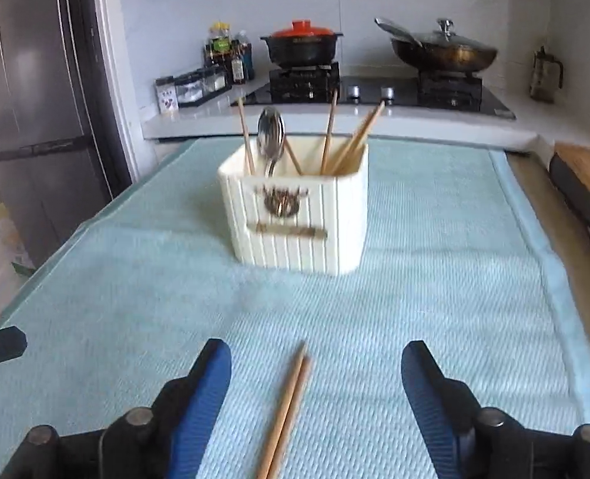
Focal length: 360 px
How much distance lies between the spoon @ (270, 136) and the cream ribbed holder @ (295, 218), point to point? I need it in meters. Answer in JSON.
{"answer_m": 0.131}
Of the cream ribbed holder @ (295, 218) and the spoon @ (270, 136), which sits deeper in the scene? Answer in JSON.
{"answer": "spoon"}
How far are point (292, 13) and point (100, 390) from each other? I need it in meters. Answer in JSON.
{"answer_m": 1.334}
How far is point (100, 390) from me, looking through this camera? I need it in meters. Answer in JSON.
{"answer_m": 0.310}
Which has the lower depth value, point (257, 196) or point (292, 13)? Answer in JSON.
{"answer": "point (257, 196)"}
From point (91, 114), how far is point (582, 254)? I need it in meters. Answer in JSON.
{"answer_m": 1.192}
Need to know if point (447, 414) is further from the camera than point (151, 266). Answer in JSON.
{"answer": false}
Work out how far point (582, 254) is from the camera's viewpoint. I need it in meters. Answer in JSON.
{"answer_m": 0.407}
